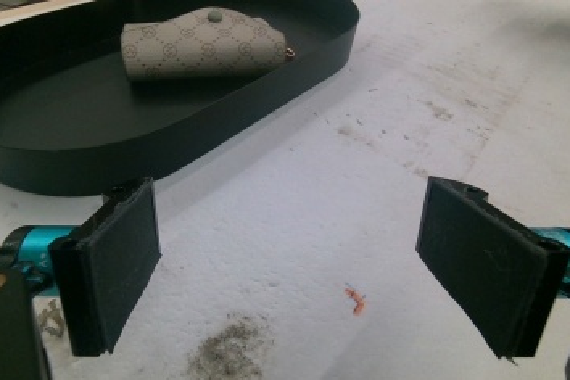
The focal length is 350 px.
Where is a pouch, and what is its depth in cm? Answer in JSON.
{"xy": [198, 44], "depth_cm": 23.0}
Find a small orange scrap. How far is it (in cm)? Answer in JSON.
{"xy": [355, 300], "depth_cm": 14.4}
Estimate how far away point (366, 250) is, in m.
0.162
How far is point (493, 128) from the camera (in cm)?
23.8
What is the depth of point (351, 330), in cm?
13.5
